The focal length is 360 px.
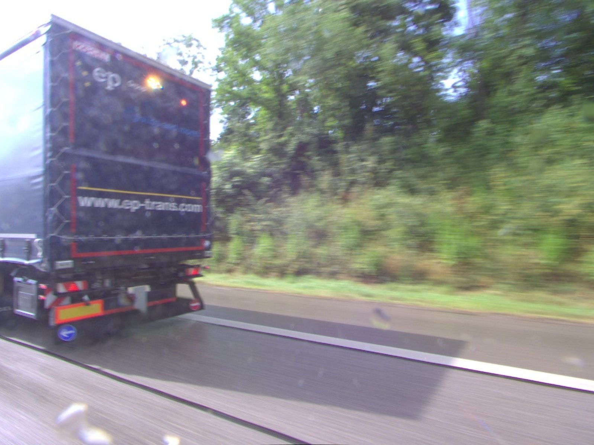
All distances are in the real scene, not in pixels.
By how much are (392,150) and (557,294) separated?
31.5 feet

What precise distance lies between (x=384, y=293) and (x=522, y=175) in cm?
695

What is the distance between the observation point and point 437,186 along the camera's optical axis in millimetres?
11409

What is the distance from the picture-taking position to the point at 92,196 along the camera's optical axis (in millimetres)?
4273

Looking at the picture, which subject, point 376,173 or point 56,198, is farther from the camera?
point 376,173

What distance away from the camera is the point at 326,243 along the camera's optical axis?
1318 cm

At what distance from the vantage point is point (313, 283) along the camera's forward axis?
36.6 feet

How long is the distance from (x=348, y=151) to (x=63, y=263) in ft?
51.2

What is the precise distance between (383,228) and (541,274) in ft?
16.4

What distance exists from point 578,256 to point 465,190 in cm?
324

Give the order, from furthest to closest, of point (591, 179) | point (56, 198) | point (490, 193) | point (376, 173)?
point (376, 173) > point (490, 193) > point (591, 179) > point (56, 198)

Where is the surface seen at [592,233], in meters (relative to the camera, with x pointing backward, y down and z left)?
(-9.04, 0.26, -7.45)

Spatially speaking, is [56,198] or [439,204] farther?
[439,204]

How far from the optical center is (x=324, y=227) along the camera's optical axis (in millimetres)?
13712

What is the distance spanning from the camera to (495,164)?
1332 cm

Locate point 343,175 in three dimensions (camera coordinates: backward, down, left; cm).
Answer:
(-1672, -205, -217)

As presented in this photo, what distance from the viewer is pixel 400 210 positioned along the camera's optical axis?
1171 cm

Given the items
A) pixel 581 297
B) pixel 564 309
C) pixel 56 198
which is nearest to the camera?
pixel 56 198

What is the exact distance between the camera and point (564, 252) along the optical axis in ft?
28.7

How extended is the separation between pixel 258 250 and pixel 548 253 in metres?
9.06

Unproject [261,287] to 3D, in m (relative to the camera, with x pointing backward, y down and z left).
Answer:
(-10.35, 1.78, 1.01)

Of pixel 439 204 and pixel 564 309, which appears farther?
pixel 439 204

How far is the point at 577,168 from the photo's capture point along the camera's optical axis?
11069 mm
